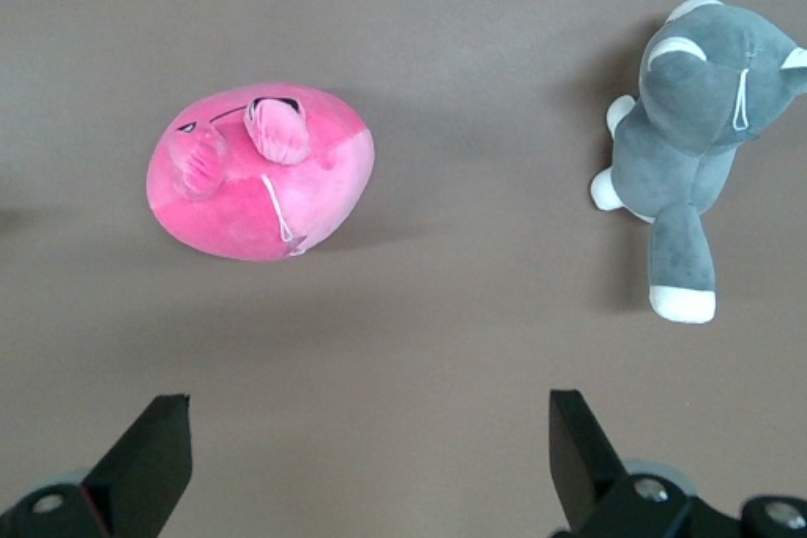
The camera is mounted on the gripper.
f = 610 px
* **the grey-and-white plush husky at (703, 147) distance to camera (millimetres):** 487
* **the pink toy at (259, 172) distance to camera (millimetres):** 441
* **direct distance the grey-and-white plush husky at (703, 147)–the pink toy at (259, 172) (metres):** 0.348
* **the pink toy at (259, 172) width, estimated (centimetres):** 17.1
